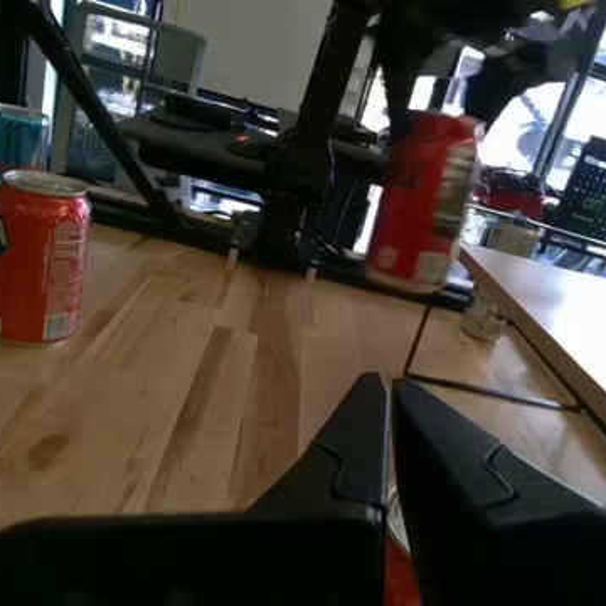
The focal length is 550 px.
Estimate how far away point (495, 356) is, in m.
0.69
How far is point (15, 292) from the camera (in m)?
0.39
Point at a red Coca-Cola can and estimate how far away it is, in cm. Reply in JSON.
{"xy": [433, 167], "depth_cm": 37.1}
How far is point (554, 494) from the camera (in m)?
0.06
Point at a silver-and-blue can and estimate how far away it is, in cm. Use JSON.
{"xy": [19, 152], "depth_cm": 57.4}
